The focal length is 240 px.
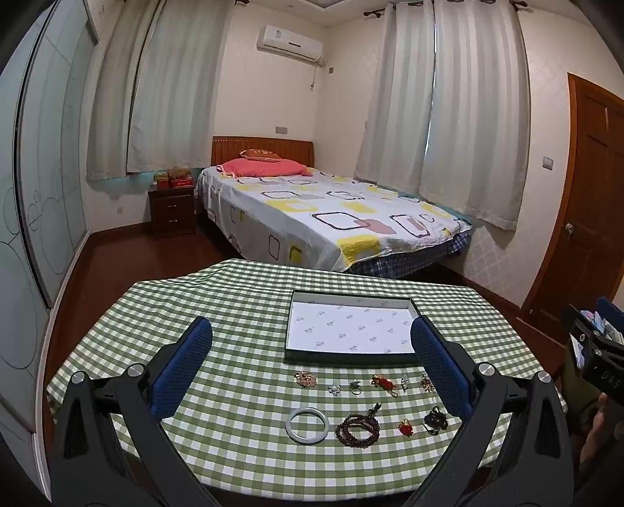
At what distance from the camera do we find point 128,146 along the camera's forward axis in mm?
1626

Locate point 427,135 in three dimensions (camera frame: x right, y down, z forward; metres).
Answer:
(1.020, -1.028, 1.783)

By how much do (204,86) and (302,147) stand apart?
1516mm

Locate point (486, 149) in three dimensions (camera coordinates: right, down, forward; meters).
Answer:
(1.336, -0.784, 1.355)

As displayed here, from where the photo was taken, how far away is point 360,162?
2395mm

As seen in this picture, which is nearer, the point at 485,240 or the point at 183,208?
the point at 485,240

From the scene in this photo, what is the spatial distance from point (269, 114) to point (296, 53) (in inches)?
36.11

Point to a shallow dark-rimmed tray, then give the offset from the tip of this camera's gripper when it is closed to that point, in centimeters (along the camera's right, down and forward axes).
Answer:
(351, 359), offset (7.7, 17.8, 30.6)

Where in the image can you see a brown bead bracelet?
(357,425)

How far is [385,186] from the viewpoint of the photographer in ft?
7.10

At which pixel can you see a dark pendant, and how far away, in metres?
[435,419], 0.312 metres

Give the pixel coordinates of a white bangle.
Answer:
(307, 425)

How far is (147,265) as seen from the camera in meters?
1.57

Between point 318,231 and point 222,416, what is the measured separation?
73.7 centimetres

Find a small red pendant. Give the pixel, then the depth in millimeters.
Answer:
(406, 428), 303 millimeters

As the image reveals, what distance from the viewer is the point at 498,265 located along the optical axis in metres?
1.51

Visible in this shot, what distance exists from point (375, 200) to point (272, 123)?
1802mm

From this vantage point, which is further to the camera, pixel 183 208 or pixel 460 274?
pixel 183 208

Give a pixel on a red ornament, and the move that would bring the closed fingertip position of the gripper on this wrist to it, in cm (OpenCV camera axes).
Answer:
(384, 384), offset (13.6, 21.5, 25.6)

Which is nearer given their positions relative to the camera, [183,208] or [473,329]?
[473,329]

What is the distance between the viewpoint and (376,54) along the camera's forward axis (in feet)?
6.41

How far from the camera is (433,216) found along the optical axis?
1564mm

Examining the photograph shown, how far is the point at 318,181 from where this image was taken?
2220 mm
